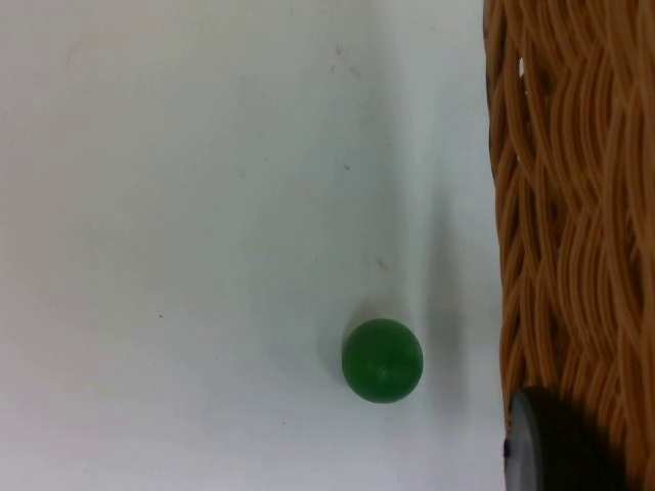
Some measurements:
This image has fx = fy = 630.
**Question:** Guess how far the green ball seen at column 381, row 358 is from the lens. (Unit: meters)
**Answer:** 0.32 m

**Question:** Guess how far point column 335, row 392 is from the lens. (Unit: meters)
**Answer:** 0.34 m

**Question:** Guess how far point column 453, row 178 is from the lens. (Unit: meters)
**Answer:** 0.39 m

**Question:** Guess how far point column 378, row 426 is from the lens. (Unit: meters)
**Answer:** 0.35 m

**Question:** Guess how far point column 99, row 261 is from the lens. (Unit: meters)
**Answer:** 0.30 m

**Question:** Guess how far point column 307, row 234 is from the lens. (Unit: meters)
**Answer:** 0.35 m

